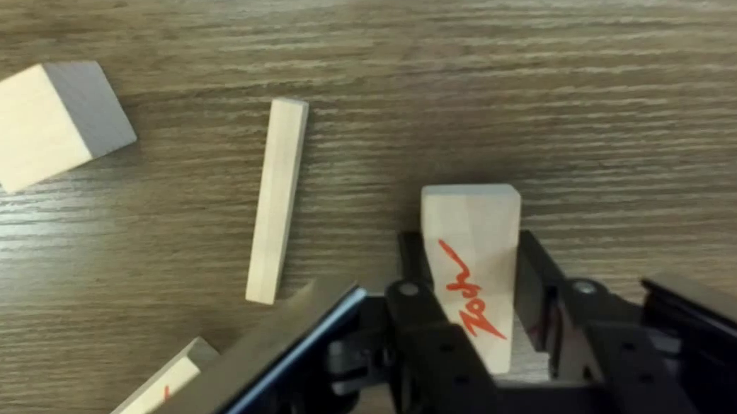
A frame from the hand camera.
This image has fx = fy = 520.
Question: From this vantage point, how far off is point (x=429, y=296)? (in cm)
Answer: 12 cm

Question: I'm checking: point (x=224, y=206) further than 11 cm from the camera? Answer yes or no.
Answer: yes

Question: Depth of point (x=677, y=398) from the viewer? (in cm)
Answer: 8 cm

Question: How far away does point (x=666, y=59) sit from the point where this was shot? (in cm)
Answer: 16 cm

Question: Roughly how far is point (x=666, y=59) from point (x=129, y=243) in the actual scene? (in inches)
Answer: 7 in

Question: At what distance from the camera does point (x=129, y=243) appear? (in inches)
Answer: 7 in

